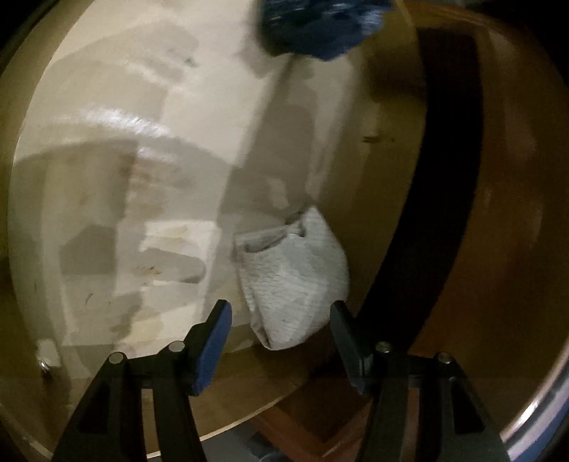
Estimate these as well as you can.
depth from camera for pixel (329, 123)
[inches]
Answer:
That's 7 in.
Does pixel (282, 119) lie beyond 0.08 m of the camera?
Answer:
Yep
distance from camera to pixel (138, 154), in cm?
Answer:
It's 9 cm away.
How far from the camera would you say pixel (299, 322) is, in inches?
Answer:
7 in or so.
